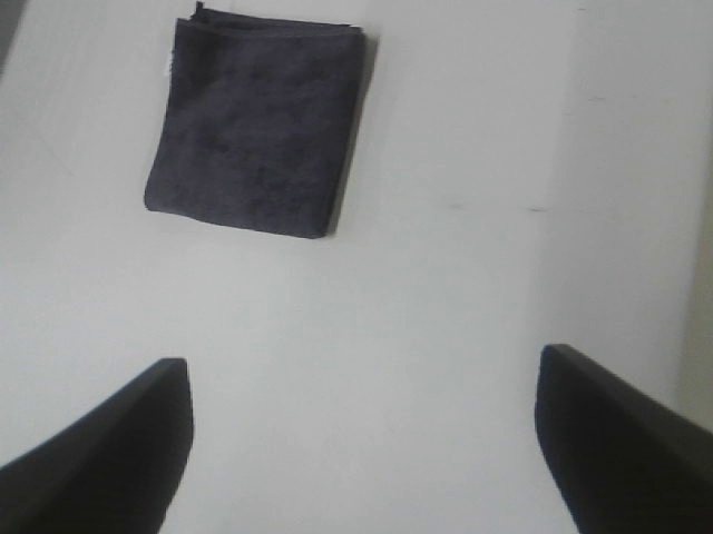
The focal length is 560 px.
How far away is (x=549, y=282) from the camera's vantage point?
0.358 metres

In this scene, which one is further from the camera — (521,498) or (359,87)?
(359,87)

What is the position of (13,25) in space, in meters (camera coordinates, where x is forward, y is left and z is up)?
(0.521, 0.318, 0.207)

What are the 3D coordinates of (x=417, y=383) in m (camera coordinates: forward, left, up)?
(0.366, -0.040, -0.089)

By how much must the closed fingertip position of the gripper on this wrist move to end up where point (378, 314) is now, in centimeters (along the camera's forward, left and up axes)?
(26.1, -1.4, -1.4)

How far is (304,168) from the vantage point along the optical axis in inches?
15.58

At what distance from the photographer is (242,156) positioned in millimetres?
411

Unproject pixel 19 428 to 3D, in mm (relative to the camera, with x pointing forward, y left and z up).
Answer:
(436, 261, -140)

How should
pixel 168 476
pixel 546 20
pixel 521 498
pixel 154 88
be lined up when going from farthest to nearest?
pixel 154 88 > pixel 546 20 > pixel 521 498 > pixel 168 476

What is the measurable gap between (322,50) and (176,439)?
0.346 meters

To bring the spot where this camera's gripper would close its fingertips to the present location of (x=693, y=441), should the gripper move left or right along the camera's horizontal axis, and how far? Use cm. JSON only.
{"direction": "right", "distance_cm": 4.7}

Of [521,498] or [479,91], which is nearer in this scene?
[521,498]

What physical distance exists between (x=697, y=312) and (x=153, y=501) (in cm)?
33.4

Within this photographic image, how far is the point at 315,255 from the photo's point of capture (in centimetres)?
40.1

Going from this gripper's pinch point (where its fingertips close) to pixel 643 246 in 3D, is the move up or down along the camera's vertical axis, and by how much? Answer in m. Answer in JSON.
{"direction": "up", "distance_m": 0.032}

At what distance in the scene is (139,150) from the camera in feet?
1.499

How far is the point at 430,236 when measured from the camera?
1.256 ft

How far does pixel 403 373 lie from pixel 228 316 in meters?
0.135

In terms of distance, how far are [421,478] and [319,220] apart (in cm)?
18.2

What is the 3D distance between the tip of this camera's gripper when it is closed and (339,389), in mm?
265

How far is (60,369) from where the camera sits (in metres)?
0.436

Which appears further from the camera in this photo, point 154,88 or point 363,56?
point 154,88

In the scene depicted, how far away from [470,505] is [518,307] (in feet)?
0.411

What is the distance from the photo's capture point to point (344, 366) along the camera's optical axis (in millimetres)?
380

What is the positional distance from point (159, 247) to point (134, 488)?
363 millimetres

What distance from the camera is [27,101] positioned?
499mm

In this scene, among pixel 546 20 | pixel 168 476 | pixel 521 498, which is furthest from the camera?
pixel 546 20
